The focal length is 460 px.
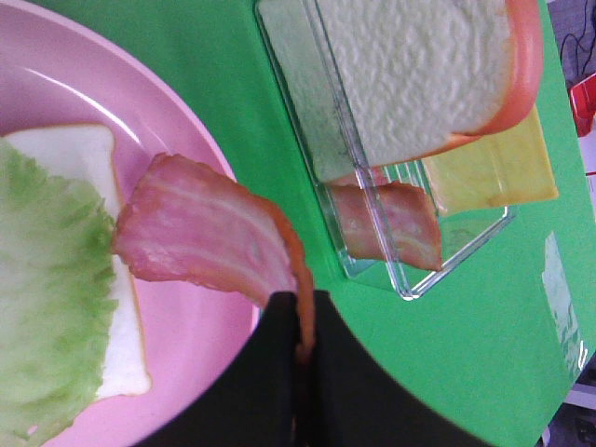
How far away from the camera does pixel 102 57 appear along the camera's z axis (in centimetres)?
17.7

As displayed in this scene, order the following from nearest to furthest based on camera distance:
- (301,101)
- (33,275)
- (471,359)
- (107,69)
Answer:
(33,275), (107,69), (301,101), (471,359)

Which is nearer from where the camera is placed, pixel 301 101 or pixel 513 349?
pixel 301 101

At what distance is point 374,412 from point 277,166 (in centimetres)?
19.9

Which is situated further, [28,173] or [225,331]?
[225,331]

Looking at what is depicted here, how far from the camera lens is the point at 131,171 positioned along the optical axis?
19.9 centimetres

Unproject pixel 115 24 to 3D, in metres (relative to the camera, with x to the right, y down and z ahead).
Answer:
(-0.082, -0.080, 0.209)

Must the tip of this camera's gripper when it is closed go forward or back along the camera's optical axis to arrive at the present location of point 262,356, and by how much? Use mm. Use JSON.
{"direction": "back", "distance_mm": 36}

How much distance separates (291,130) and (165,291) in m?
0.116

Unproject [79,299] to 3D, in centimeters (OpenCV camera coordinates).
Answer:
(-7.8, 3.5, 16.6)

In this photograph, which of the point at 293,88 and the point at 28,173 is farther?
the point at 293,88

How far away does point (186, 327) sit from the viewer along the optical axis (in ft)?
0.676

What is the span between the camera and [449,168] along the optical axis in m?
0.339

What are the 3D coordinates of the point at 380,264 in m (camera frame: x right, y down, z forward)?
(0.046, 0.033, 0.253)

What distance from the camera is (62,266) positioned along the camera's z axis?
16.4cm

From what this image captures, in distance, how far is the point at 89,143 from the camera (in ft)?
0.581

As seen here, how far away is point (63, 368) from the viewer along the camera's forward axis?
0.162 metres

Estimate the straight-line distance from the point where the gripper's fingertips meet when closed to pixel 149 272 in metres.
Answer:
0.070

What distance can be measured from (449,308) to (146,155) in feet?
0.839

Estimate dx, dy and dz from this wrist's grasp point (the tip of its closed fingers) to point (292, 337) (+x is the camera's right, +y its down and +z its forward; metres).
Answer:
(-0.001, -0.004, -0.026)

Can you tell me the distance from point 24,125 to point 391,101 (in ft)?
0.492

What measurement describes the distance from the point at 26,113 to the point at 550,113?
490mm

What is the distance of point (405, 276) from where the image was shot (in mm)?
244

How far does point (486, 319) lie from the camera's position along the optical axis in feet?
1.255

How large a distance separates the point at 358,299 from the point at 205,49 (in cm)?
17.2

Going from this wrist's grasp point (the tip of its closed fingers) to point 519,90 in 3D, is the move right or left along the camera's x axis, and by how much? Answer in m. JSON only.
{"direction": "right", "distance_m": 0.082}

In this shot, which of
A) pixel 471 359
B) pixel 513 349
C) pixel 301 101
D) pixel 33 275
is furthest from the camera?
pixel 513 349
